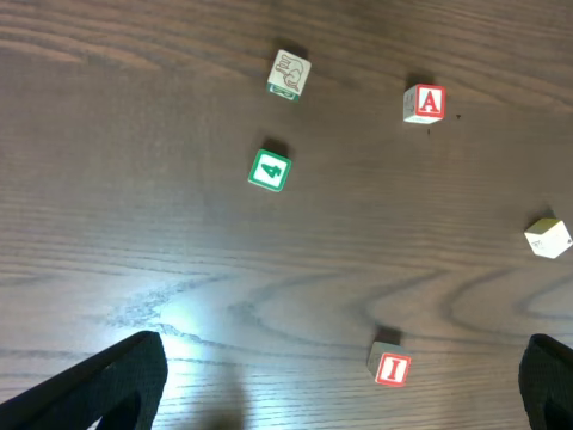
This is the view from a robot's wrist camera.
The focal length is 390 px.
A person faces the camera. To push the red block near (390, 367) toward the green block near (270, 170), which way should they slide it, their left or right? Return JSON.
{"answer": "right"}
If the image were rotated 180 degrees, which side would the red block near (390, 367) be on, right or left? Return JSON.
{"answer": "left"}
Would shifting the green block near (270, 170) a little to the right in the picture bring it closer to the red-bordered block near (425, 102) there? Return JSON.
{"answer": "yes"}
